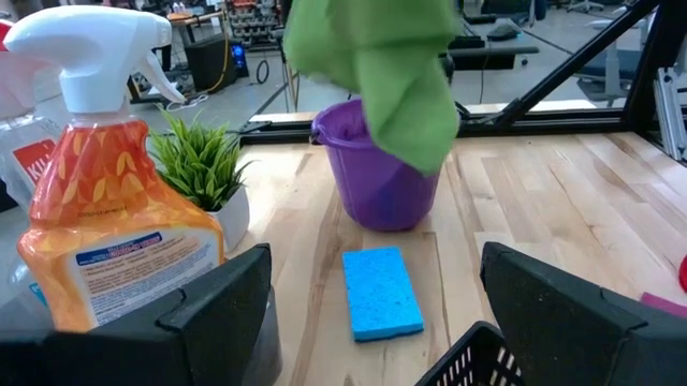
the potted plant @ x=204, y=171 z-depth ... 36.4 centimeters
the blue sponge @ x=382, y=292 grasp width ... 6.2 centimeters
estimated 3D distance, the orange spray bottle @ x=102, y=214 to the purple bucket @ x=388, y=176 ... 24.7 centimeters
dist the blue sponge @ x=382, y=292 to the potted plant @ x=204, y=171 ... 22.1 centimeters
